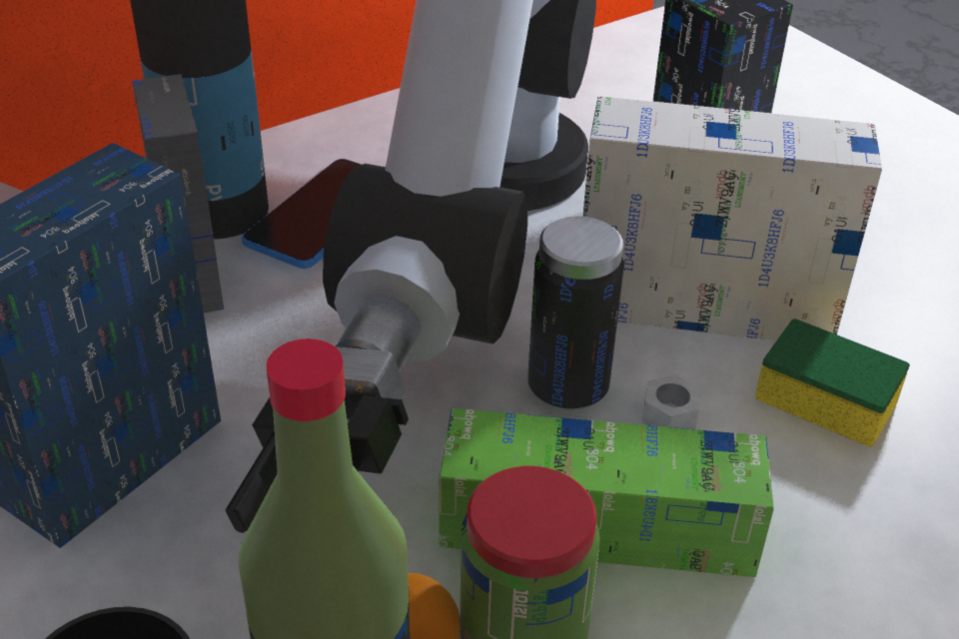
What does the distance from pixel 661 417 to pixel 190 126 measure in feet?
1.302

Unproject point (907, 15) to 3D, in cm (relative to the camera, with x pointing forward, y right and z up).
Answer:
(320.5, 112.9, 80.2)

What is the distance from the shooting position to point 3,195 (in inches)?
39.55

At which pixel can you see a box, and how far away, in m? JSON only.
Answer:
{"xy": [731, 213], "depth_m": 0.887}

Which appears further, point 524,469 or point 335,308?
point 335,308

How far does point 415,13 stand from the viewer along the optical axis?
33.76 inches

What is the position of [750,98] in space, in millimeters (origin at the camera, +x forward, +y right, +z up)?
(1003, 224, 183)

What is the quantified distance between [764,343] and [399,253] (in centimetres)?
32.2

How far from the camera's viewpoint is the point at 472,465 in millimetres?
755

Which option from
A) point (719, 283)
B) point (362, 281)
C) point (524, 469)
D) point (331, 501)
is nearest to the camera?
point (331, 501)

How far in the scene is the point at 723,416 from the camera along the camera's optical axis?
889 mm

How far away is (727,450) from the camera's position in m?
0.770

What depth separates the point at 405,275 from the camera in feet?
2.576

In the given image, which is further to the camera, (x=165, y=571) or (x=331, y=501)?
(x=165, y=571)

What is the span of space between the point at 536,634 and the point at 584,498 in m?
0.081

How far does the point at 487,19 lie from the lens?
0.834m

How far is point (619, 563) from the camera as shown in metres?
0.782

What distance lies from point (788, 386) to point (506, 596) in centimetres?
31.7
